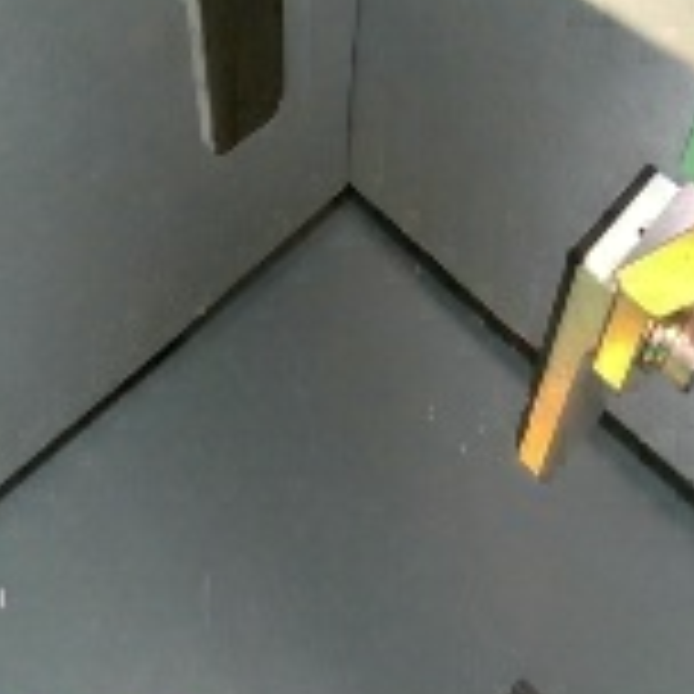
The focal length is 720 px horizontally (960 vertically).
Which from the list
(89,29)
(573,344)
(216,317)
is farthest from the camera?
(216,317)

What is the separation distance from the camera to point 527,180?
36.3 cm

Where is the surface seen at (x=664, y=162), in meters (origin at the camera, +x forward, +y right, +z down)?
(0.333, 0.145, -0.063)

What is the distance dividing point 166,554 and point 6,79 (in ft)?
0.566

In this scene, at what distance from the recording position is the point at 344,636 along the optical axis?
0.292 m

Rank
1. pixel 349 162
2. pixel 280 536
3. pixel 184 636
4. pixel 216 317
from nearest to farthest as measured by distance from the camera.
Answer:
pixel 184 636, pixel 280 536, pixel 216 317, pixel 349 162

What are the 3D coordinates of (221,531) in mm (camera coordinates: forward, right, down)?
(315, -56, 62)

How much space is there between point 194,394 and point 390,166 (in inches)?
5.71

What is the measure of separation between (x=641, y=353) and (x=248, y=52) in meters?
0.107

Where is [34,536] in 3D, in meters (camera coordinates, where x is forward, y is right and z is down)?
(0.311, -0.139, 0.063)

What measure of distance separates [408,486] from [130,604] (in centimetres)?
12.9

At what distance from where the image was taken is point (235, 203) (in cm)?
37.6

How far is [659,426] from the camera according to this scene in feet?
1.072

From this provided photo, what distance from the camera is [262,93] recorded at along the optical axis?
18.0 cm

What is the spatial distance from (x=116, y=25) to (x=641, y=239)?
0.983ft

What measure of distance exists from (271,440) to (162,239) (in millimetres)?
93

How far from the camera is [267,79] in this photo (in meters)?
0.179

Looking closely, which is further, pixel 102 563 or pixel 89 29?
pixel 89 29

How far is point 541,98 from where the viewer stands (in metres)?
0.362

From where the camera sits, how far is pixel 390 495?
0.326m

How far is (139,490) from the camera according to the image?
324 millimetres

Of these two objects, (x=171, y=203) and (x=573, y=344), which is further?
(x=171, y=203)

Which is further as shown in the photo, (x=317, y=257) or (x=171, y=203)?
(x=317, y=257)
